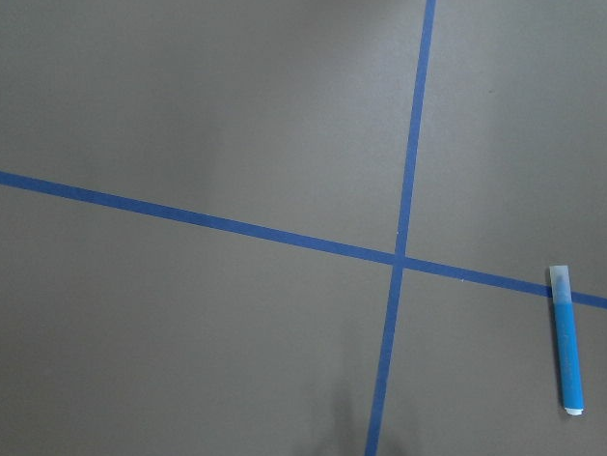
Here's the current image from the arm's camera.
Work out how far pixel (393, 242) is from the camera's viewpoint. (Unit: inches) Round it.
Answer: approximately 16 inches
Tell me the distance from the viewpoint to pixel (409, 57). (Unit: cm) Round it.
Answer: approximately 44 centimetres
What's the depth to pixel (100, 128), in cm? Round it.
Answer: approximately 37 centimetres
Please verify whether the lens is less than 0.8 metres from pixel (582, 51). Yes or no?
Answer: yes
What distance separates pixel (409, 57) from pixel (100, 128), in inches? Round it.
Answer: approximately 12 inches
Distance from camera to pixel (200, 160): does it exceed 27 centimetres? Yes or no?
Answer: yes
